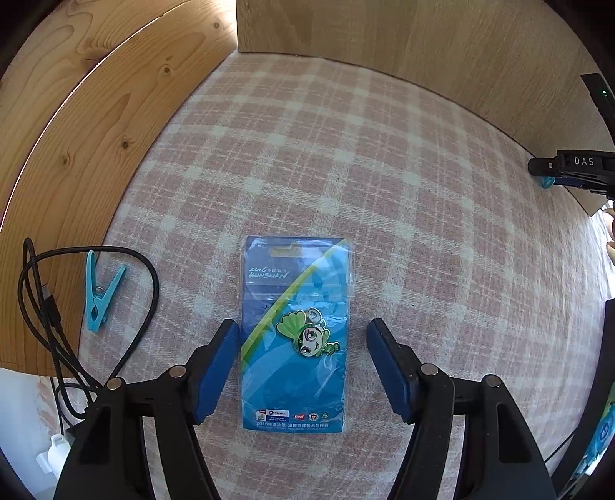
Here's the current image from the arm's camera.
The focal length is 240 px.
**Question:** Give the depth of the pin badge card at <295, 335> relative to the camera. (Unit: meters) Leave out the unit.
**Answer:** 0.109

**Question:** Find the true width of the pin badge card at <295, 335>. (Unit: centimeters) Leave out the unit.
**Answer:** 5.2

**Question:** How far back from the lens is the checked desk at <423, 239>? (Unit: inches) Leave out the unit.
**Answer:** 5.1

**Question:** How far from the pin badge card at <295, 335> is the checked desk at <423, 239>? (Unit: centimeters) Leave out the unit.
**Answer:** 9.2

